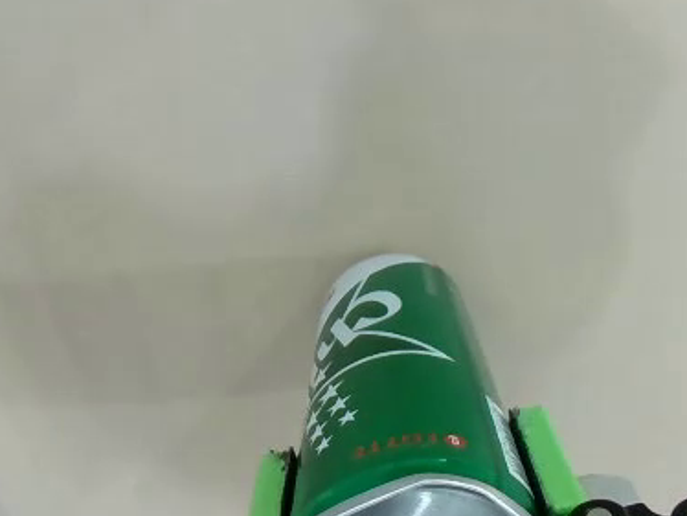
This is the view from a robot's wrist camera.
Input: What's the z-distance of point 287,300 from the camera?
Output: About 238 mm.
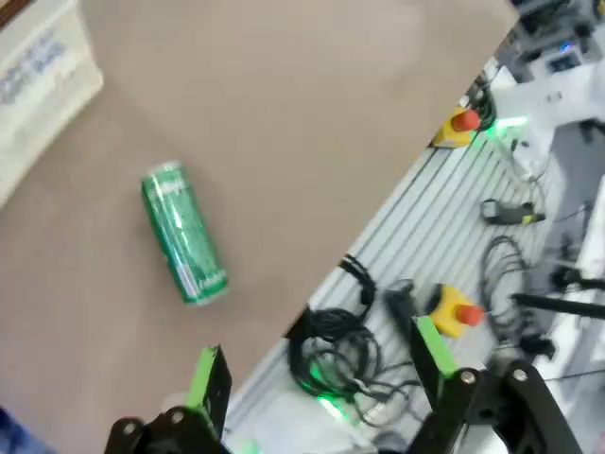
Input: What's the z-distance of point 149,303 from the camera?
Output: About 351 mm.
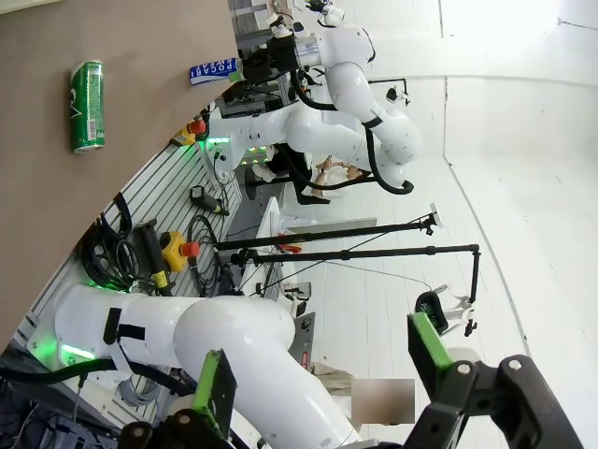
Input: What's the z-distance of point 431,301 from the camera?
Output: About 1144 mm.
